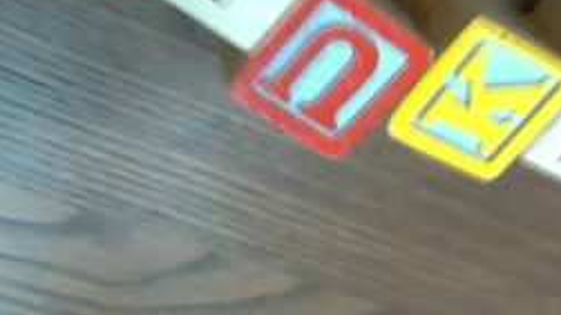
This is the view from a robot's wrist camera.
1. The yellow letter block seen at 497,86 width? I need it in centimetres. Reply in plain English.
Just about 2.9 cm.
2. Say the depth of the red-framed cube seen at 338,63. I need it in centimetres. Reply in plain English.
13.7 cm, roughly.
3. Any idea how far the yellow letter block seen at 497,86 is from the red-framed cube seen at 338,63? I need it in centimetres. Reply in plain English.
They're about 3.3 cm apart.
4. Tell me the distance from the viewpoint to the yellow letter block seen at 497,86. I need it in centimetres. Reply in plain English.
14.1 cm or so.
